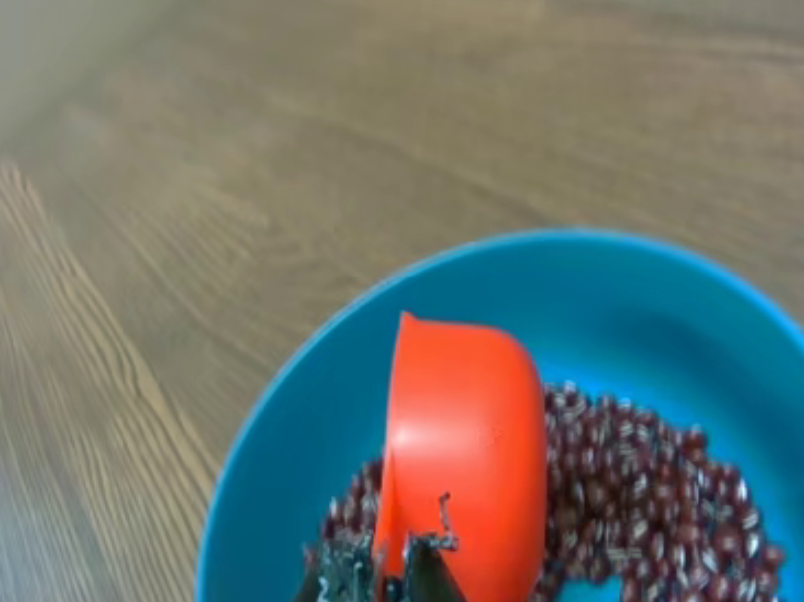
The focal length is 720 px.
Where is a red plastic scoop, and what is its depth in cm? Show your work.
Position in the image: (464, 420)
Edges: (384, 462), (546, 479)
Size in the image = √((546 - 384)² + (479 - 462)²) = 163 px
Actual size ≈ 3.0 cm
Distance = focal length · actual size / size in the image = 720 · 3.0 / 163 = 13.3 cm
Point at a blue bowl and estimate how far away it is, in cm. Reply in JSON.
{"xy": [635, 319], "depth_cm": 21.6}
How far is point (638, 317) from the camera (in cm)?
21.6
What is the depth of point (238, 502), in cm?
21.2
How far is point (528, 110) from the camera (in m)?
0.436
